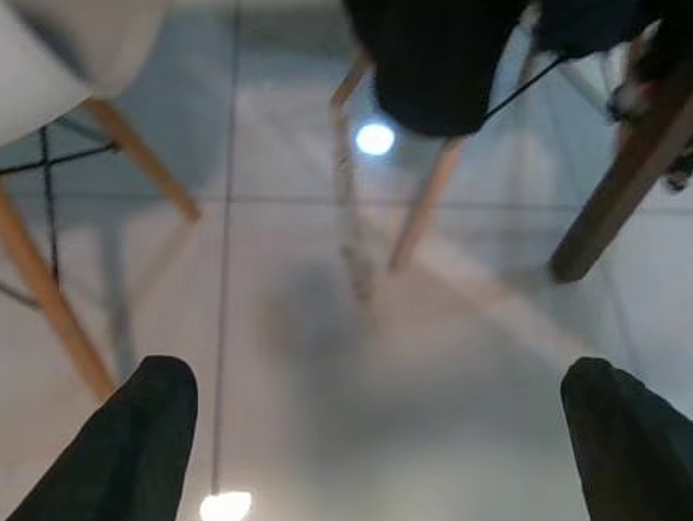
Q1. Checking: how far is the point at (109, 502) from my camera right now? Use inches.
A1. Estimated at 2.6 inches.

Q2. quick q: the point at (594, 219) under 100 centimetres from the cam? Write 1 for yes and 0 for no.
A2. 1

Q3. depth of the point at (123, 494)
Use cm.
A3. It's about 6.7 centimetres away.

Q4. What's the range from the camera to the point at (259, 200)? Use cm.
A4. Somewhere near 93.5 centimetres.

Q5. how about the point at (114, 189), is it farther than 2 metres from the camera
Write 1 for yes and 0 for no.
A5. 0

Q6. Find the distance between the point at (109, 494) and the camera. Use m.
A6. 0.066 metres or so.

